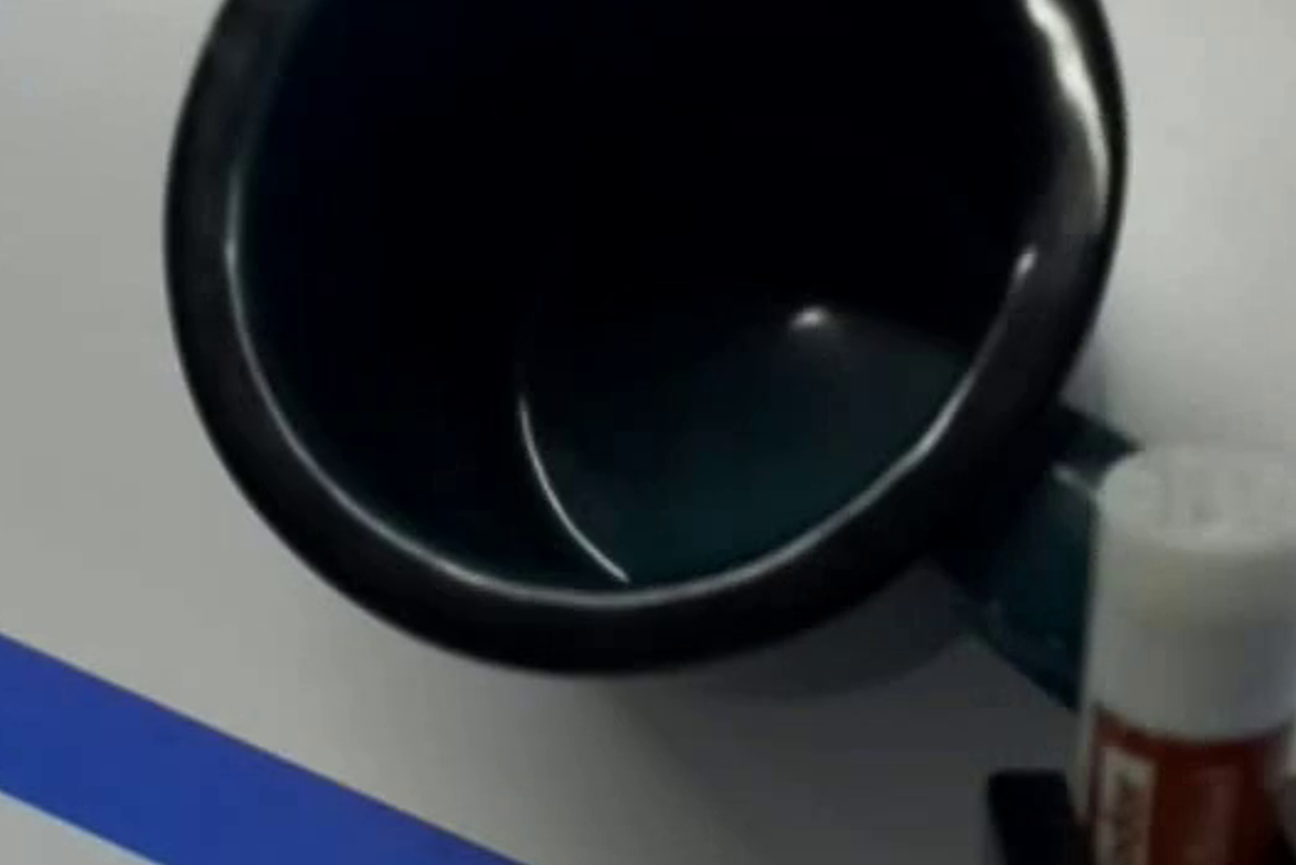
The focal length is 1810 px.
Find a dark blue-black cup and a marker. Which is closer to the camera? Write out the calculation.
Dark blue-black cup: pixel (651, 136), depth ≈ 27.1 cm
Marker: pixel (1210, 511), depth ≈ 14.4 cm
Comparison: 14.4 < 27.1
Closer to the camera: marker
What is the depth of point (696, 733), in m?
0.279
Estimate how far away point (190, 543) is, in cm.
29.6
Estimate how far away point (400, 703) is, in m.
0.288
